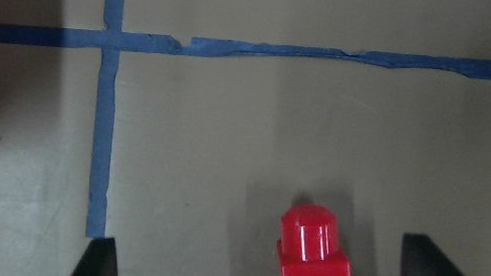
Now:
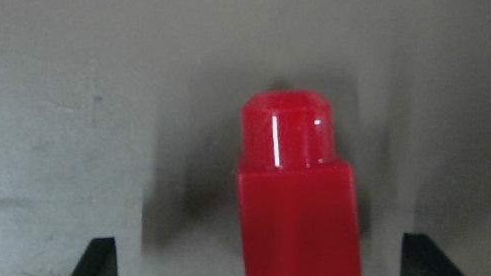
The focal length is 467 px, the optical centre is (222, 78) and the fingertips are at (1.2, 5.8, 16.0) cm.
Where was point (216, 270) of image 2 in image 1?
out of view
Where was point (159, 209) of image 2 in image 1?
out of view
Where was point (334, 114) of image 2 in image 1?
[338, 221]
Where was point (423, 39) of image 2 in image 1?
[394, 171]
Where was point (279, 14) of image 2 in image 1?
[303, 154]
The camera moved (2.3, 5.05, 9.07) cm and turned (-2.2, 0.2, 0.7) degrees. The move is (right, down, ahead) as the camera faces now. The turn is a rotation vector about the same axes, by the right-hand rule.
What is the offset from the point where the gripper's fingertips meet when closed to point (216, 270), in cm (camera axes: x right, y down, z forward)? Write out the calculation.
In image 1: out of view, so can't triangulate
Depth by eye: about 15.8 cm
Right of the camera = (x - centre x) * depth / focal length = (216 - 222) * 15.8 / 467 = -0.2 cm
Down from the camera = (y - centre y) * depth / focal length = (270 - 78) * 15.8 / 467 = 6.5 cm
From the fingertips = (right, down, depth) - fingertips = (-0.2, 6.5, 15.8) - (1.2, 5.8, 16.0) = (-1.4, 0.7, -0.2) cm
Between the fingers? yes
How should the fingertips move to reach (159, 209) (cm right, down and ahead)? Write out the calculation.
In image 1: out of view, so can't triangulate
Depth by eye: about 15.8 cm
Right of the camera = (x - centre x) * depth / focal length = (159 - 222) * 15.8 / 467 = -2.1 cm
Down from the camera = (y - centre y) * depth / focal length = (209 - 78) * 15.8 / 467 = 4.4 cm
From the fingertips = (right, down, depth) - fingertips = (-2.1, 4.4, 15.8) - (1.2, 5.8, 16.0) = (-3.3, -1.4, -0.2) cm
Between the fingers? maybe
